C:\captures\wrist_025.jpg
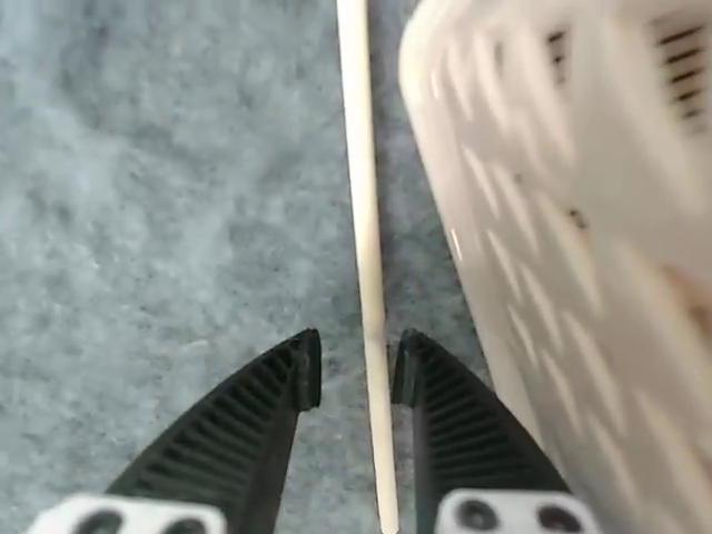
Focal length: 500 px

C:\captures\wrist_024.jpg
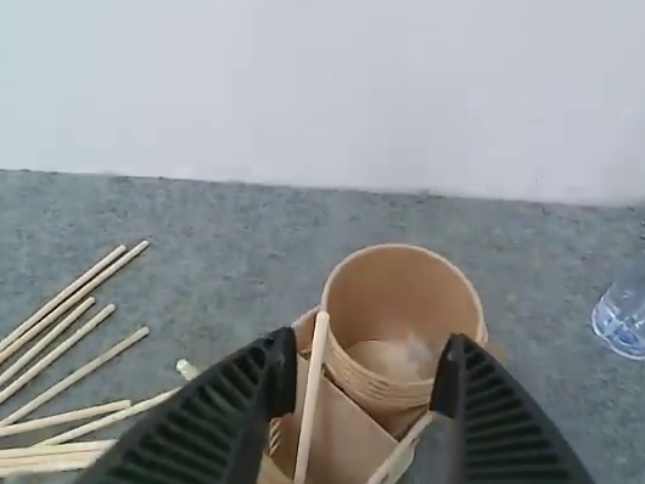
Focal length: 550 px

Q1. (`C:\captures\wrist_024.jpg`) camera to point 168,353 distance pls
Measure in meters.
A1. 0.421 m

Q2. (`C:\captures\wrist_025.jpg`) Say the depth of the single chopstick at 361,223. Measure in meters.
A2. 0.128 m

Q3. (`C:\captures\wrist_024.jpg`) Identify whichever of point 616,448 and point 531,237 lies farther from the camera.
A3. Point 531,237

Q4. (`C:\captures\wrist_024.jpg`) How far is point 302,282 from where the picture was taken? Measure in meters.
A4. 0.474 m

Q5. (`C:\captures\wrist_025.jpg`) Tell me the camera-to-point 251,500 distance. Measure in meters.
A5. 0.082 m

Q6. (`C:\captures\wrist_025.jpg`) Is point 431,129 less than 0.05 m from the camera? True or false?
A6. False

